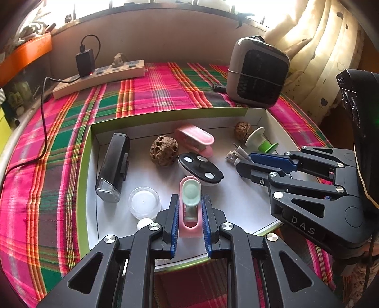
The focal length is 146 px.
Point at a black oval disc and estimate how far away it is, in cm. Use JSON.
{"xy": [200, 168], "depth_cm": 13.1}
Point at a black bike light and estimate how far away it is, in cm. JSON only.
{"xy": [113, 165], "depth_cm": 11.5}
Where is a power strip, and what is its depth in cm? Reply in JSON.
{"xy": [99, 75], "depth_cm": 24.7}
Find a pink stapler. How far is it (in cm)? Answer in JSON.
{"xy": [195, 138], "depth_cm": 14.8}
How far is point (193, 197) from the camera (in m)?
0.110
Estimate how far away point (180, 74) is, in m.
0.316
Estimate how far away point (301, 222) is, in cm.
6.4
